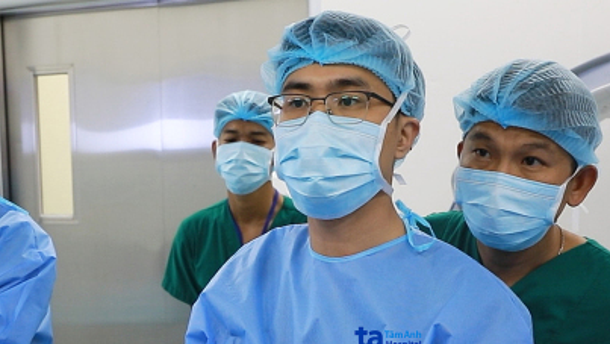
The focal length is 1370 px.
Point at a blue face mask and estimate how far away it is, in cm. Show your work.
Position in the image: (332, 162)
Opposite edges: (285, 182), (407, 93)
Span in pixels = √((407 − 285)² + (182 − 93)²) = 151 px
Physical span ≈ 16.4 cm
Depth = focal length × physical span / span in pixels = 1370 × 16.4 / 151 = 148.8 cm
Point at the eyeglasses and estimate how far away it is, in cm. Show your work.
Position in the image: (332, 106)
Opposite edges: (273, 109), (394, 102)
Span in pixels = √((394 − 273)² + (109 − 102)²) = 121 px
Physical span ≈ 13.2 cm
Depth = focal length × physical span / span in pixels = 1370 × 13.2 / 121 = 149.5 cm
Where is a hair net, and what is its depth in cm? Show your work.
Position in the image: (347, 50)
Opposite edges: (280, 40), (423, 75)
Span in pixels = √((423 − 280)² + (75 − 40)²) = 147 px
Physical span ≈ 15.7 cm
Depth = focal length × physical span / span in pixels = 1370 × 15.7 / 147 = 146.3 cm
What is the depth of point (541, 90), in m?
1.604
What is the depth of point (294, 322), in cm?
146.9
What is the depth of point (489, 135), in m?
1.655
